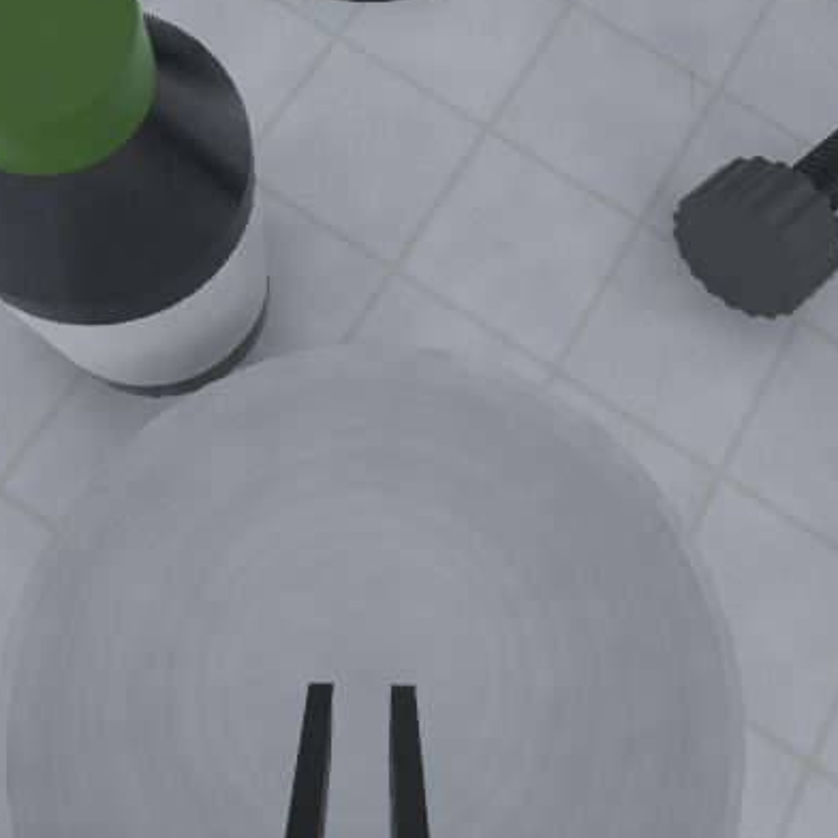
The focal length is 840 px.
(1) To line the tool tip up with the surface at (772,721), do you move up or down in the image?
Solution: down
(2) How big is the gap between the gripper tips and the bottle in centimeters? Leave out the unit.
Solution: 8.4
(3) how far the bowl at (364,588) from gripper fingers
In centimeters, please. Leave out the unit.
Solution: 8.1
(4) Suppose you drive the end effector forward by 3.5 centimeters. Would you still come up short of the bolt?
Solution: Yes.
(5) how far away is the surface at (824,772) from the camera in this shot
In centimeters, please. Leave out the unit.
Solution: 19.8
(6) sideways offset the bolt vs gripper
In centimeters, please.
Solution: right 9.4
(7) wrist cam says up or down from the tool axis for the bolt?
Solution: up
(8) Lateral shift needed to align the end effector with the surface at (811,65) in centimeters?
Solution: right 13.0
